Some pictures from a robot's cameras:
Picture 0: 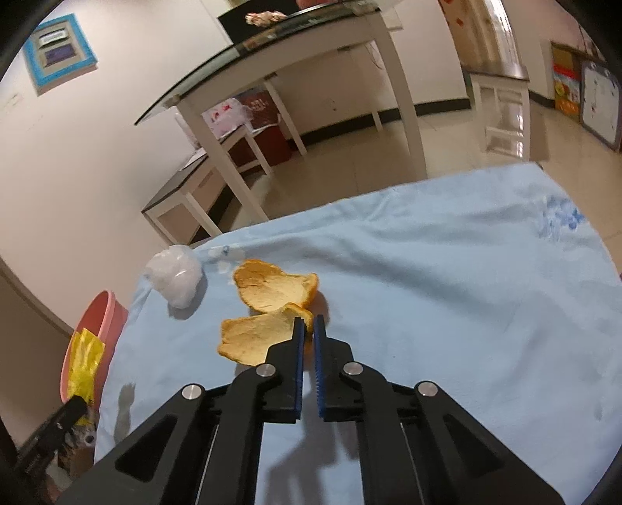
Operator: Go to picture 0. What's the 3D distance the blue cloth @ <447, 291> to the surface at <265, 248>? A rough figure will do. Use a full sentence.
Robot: The distance from the blue cloth @ <447, 291> to the surface at <265, 248> is 6 in.
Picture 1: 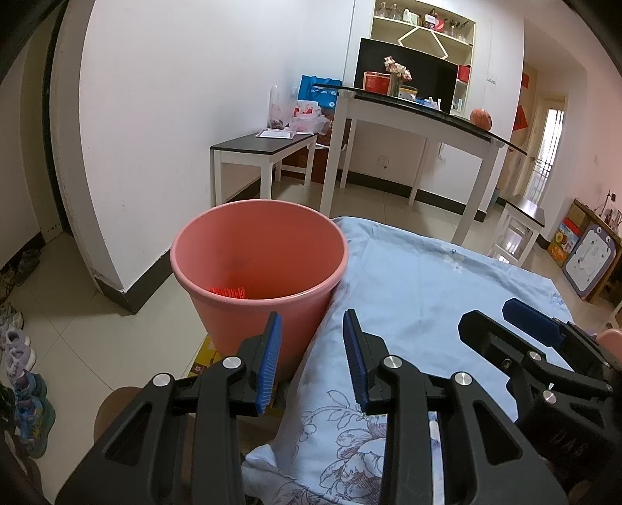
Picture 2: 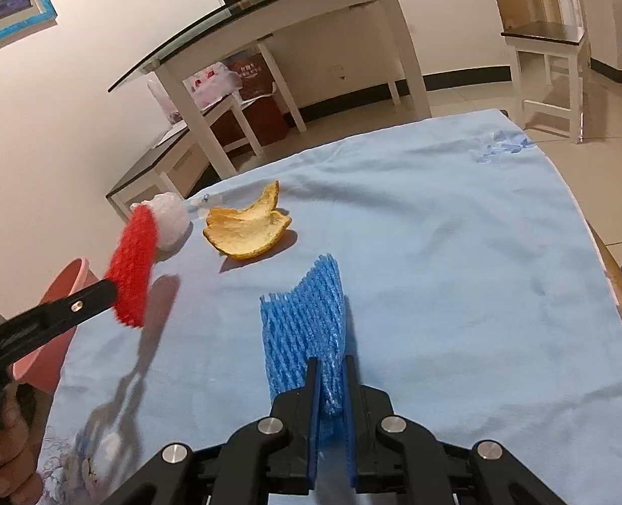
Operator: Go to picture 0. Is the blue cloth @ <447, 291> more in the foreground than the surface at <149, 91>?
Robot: Yes.
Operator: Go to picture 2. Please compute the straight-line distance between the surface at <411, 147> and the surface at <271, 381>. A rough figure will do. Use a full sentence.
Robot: The distance from the surface at <411, 147> to the surface at <271, 381> is 9 in.
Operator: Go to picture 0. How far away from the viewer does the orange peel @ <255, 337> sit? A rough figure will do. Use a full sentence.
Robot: The distance between the lens and the orange peel @ <255, 337> is 5 in.
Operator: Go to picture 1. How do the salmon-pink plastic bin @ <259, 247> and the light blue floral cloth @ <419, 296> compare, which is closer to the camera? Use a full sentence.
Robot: Of the salmon-pink plastic bin @ <259, 247> and the light blue floral cloth @ <419, 296>, nearest the camera position is the light blue floral cloth.
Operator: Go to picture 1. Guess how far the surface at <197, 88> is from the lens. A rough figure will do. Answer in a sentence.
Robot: The distance between the camera and the surface at <197, 88> comes out to 27 in.
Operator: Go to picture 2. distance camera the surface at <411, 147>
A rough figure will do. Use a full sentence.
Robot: The photo places the surface at <411, 147> at a depth of 10 in.
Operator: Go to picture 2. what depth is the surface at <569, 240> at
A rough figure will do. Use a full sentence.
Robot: From where the picture was taken, the surface at <569, 240> is about 5 in away.
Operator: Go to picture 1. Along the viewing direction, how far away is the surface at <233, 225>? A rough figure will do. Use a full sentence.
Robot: The surface at <233, 225> appears at a camera distance of 15 in.
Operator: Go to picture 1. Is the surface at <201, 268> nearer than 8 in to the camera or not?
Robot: No.
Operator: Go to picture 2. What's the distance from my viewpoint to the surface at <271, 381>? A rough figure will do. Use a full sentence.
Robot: From the look of it, the surface at <271, 381> is 5 in from the camera.
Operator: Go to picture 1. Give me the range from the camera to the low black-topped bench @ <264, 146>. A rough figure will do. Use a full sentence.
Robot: The photo places the low black-topped bench @ <264, 146> at a depth of 40 in.
